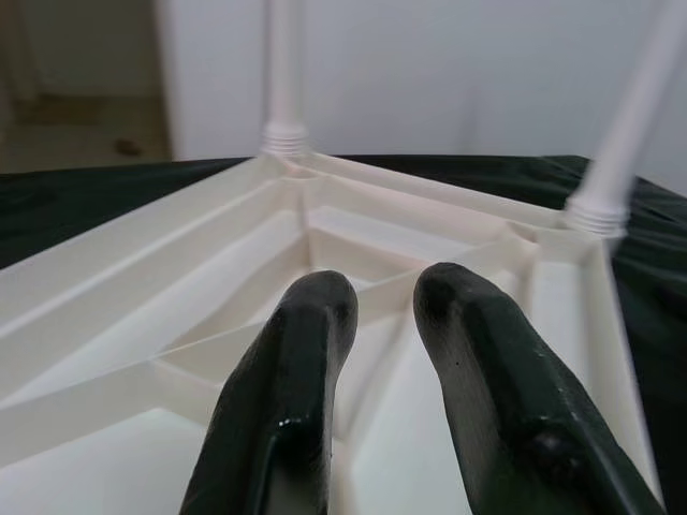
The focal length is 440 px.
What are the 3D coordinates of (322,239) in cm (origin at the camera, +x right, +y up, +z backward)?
(-1.7, 1.4, -33.8)

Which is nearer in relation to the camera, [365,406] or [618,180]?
[365,406]

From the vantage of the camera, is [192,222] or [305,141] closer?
[192,222]

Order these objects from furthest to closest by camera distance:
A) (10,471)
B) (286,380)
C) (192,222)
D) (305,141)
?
(305,141)
(192,222)
(10,471)
(286,380)

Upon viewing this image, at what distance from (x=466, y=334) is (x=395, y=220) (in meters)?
0.321

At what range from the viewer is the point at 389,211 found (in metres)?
0.400

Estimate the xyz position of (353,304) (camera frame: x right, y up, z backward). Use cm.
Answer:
(0.2, -1.0, -9.3)

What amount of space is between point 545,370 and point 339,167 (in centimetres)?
38.8

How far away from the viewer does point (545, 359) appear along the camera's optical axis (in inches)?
2.54

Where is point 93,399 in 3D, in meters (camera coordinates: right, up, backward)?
(-0.107, -0.061, -0.183)

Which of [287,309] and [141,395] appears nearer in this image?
[287,309]

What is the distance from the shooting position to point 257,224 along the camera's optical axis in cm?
35.7

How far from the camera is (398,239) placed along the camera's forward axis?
0.353 meters

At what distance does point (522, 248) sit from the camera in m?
0.351

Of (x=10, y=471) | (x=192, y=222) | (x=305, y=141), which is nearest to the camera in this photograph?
(x=10, y=471)

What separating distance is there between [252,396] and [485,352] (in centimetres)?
3.6

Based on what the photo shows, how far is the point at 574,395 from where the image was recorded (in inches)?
2.41

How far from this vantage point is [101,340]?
228 mm

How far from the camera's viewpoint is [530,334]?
0.069 meters

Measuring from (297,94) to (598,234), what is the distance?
1.072 ft

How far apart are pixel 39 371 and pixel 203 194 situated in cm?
17.6

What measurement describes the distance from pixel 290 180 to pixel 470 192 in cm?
17.2

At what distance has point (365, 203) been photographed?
1.334 ft
